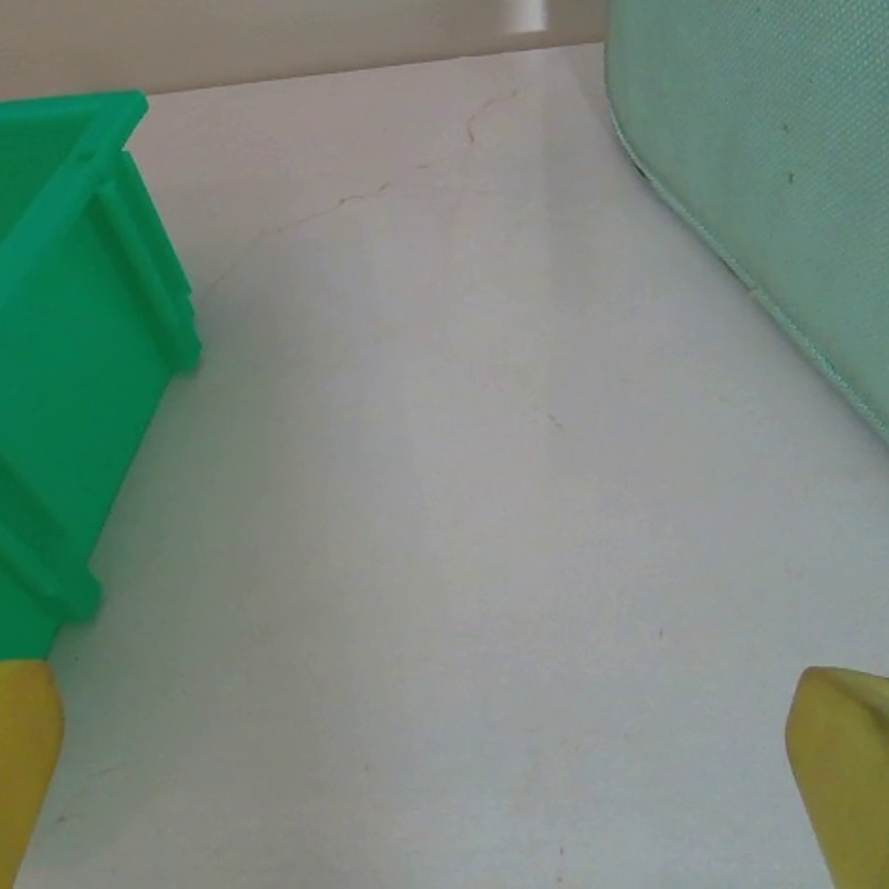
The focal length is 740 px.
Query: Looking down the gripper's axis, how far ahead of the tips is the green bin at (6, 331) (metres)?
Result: 0.080
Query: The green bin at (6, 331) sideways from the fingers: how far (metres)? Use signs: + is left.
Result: 0.089
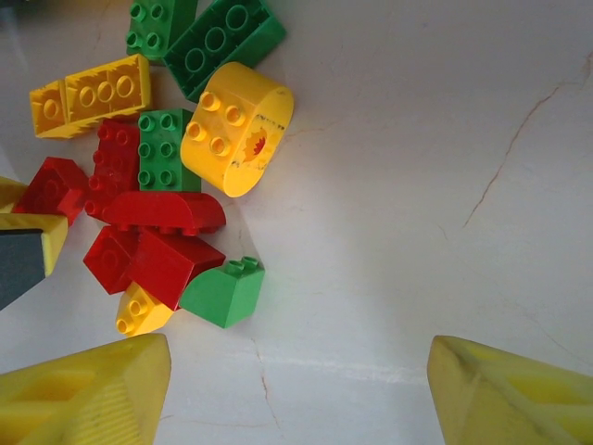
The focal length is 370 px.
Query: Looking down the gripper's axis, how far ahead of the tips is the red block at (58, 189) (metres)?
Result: 0.154
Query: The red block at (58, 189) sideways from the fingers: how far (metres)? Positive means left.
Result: 0.160
